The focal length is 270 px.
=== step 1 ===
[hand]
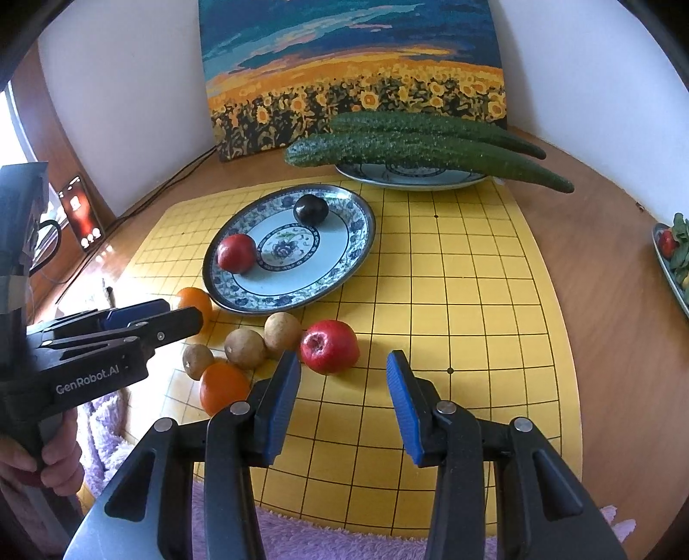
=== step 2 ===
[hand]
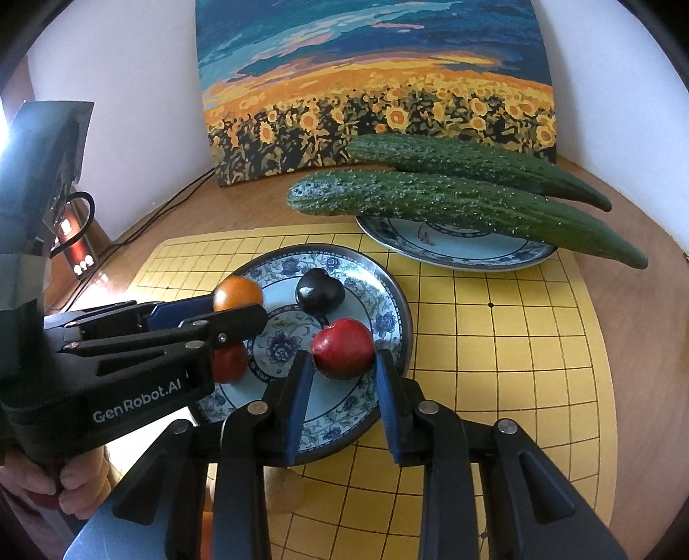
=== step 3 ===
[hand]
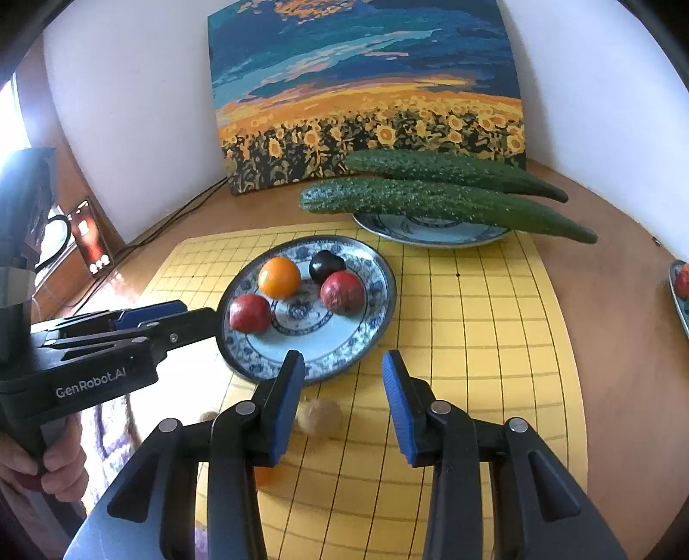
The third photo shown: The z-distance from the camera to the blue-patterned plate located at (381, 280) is 205 mm.
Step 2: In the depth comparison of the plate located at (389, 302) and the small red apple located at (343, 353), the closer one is the small red apple.
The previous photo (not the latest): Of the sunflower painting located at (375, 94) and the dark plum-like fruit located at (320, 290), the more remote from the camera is the sunflower painting.
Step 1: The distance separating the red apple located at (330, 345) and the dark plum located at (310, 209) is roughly 125 mm.
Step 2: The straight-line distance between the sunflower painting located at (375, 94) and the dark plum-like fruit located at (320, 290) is 263 mm.
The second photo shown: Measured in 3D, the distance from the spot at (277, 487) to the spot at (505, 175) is 263 mm.
